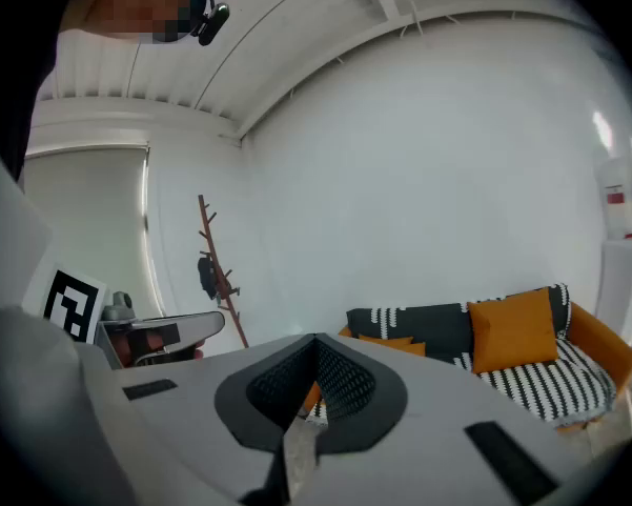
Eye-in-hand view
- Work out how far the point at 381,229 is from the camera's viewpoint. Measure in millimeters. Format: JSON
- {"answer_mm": 944}
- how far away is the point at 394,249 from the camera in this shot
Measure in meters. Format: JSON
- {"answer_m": 0.910}
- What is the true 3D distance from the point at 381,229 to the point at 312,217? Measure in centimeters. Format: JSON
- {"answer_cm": 53.5}
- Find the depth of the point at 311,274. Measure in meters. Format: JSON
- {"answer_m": 1.296}
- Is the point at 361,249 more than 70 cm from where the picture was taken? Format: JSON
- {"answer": true}
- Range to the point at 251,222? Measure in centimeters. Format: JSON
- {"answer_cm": 147.6}
